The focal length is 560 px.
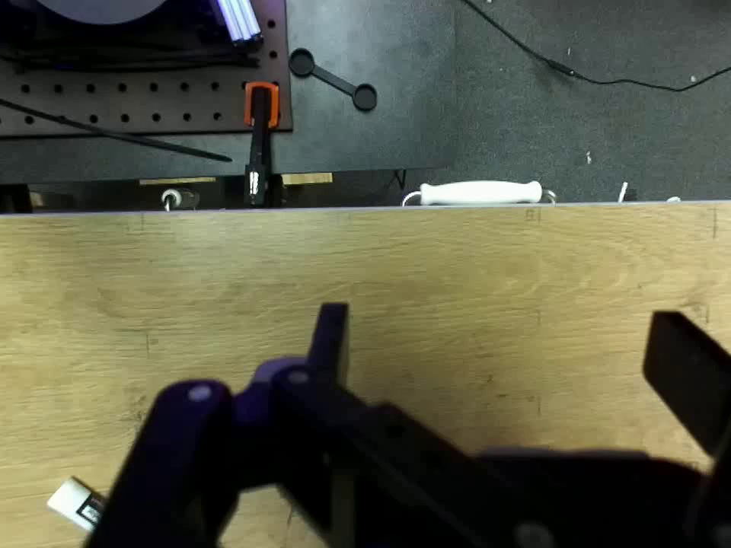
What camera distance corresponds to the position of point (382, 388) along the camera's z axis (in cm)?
38.1

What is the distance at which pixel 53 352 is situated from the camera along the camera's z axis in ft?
1.167

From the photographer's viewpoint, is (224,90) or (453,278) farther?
(224,90)

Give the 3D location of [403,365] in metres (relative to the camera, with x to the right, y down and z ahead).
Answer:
(0.026, 0.063, 0.380)

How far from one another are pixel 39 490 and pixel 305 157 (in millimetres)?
326

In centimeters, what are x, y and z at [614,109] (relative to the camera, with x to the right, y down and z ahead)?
(59.3, -39.2, 131.7)

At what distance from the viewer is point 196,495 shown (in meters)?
0.085

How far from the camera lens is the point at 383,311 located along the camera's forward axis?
374 millimetres

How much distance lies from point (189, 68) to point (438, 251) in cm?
27.7

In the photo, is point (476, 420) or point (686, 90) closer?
point (476, 420)

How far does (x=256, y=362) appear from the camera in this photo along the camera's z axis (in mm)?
371

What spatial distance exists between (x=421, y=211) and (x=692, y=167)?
127.6 cm

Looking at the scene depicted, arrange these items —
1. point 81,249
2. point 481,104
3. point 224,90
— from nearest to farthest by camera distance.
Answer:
1. point 81,249
2. point 224,90
3. point 481,104

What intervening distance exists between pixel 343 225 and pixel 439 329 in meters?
0.096

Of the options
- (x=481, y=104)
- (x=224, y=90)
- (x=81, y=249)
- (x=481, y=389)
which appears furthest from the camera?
(x=481, y=104)

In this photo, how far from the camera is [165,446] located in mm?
94

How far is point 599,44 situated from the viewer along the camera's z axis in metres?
1.291

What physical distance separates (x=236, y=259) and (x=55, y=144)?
0.245 m

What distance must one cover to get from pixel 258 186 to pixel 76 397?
223 millimetres

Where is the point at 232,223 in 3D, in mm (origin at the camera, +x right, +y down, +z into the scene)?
(-84, -32, 357)

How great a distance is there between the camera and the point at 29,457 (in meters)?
0.363

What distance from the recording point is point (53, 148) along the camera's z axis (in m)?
0.489

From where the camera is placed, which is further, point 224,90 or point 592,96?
point 592,96
